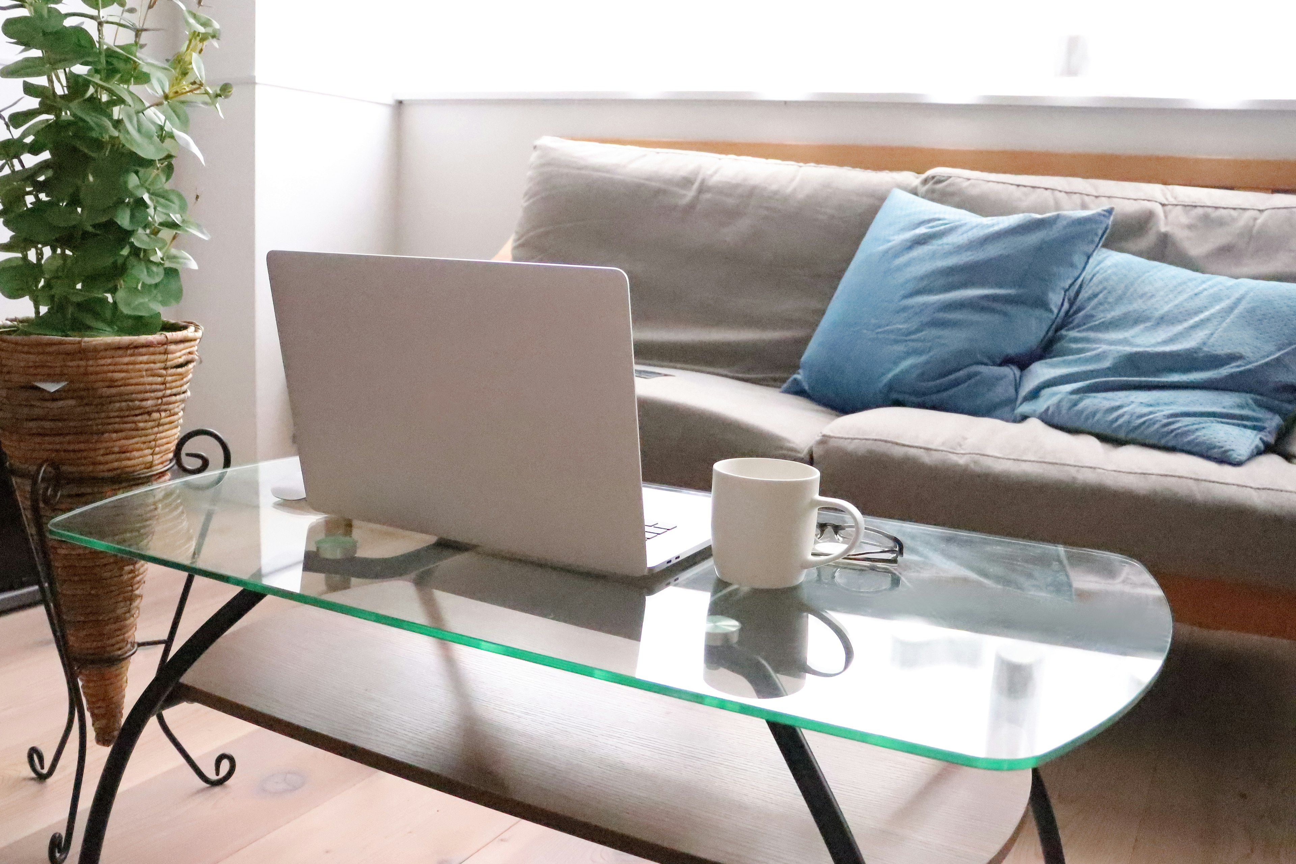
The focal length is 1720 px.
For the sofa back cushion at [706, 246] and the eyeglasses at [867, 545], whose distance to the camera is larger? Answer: The sofa back cushion is further.
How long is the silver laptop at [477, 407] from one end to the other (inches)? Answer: 15.0 inches.
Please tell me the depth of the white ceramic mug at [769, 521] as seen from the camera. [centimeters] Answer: Maybe 129.0 centimeters.
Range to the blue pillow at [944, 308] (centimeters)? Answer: Maybe 220.6 centimeters.
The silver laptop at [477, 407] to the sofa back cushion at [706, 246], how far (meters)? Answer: Just about 1.262 meters.
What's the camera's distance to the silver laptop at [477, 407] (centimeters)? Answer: The depth is 131.2 centimeters.
